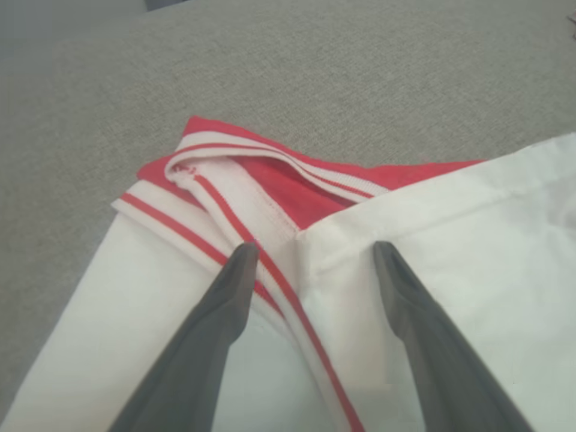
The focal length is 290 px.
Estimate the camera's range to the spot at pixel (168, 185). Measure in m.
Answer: About 0.126 m.
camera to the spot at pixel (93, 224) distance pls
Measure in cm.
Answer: About 12.5 cm.
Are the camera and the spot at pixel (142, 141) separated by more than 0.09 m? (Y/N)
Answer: Y.
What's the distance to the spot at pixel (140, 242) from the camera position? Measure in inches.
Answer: About 4.8 in.
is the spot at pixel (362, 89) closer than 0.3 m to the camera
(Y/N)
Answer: Y.
